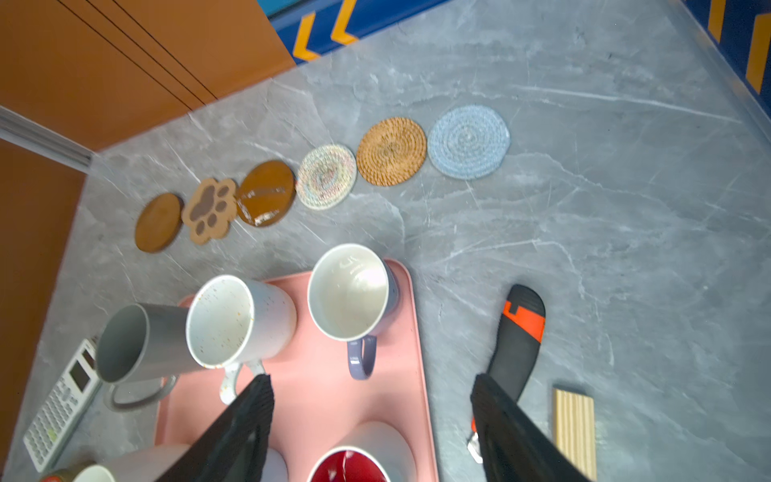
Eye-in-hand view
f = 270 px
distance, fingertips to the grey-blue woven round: 341mm
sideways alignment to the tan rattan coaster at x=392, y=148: 28mm to the right
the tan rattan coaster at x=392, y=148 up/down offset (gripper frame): 14mm up
